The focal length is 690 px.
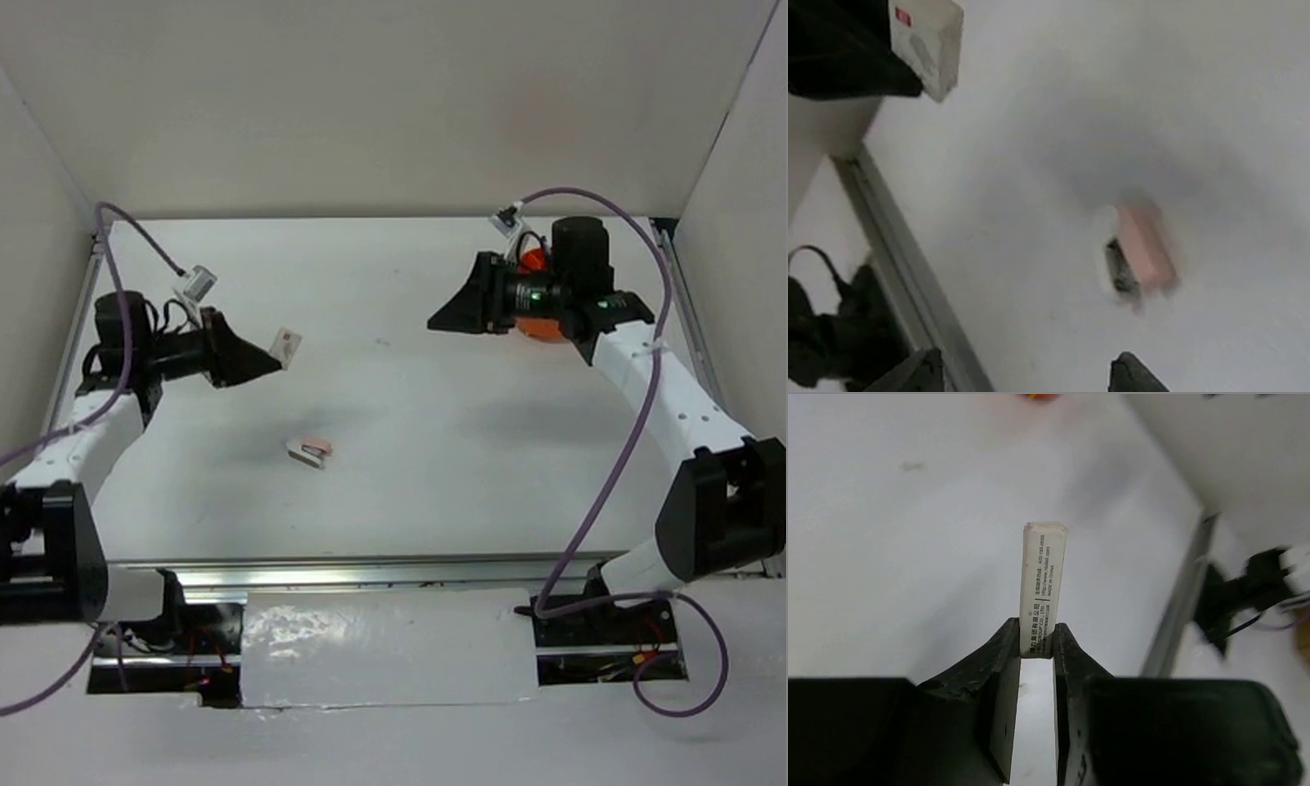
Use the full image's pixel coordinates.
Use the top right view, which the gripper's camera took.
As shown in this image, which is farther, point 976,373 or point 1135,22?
point 976,373

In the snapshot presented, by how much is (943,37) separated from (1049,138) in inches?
10.19

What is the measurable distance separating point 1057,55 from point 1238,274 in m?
0.258

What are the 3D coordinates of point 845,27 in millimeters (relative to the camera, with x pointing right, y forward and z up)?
(-98, 341, 80)

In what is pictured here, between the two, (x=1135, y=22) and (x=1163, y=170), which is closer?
(x=1163, y=170)

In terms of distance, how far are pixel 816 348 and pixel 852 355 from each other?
0.047 m

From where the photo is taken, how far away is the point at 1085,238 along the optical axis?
0.501 metres

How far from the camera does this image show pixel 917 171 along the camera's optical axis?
703 millimetres

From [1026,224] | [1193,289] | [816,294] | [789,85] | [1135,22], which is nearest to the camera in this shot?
[789,85]

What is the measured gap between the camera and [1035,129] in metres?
0.575

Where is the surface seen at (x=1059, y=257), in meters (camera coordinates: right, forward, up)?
(0.008, 0.517, -0.047)

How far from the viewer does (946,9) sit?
303 millimetres

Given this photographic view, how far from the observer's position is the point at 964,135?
2.139 feet

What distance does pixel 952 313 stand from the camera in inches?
23.71

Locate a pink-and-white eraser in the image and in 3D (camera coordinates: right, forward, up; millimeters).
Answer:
(1140, 245), at (57, 433, -31)

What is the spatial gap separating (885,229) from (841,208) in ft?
0.316

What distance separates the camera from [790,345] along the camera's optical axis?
1.850ft

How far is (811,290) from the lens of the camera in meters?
0.805
